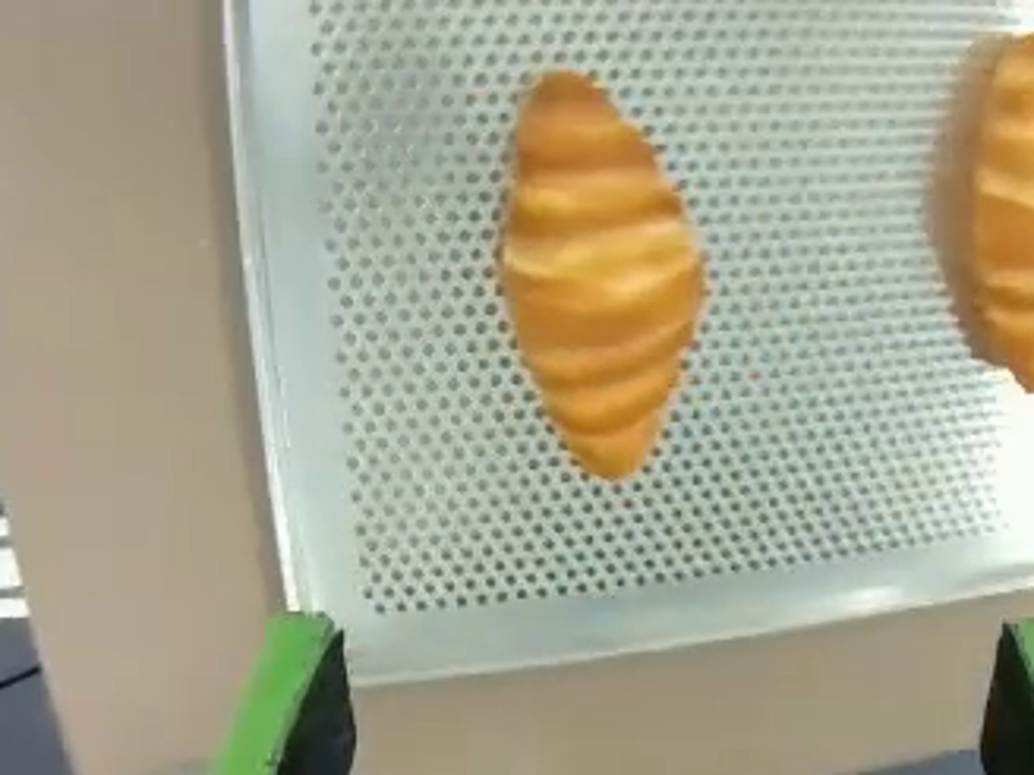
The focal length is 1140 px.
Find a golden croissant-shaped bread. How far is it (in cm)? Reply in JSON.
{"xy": [600, 263], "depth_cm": 37.2}
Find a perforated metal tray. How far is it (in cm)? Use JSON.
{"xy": [777, 14], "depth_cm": 41.2}
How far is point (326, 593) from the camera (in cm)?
42.5
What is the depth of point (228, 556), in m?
0.41
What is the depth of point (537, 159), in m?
0.37
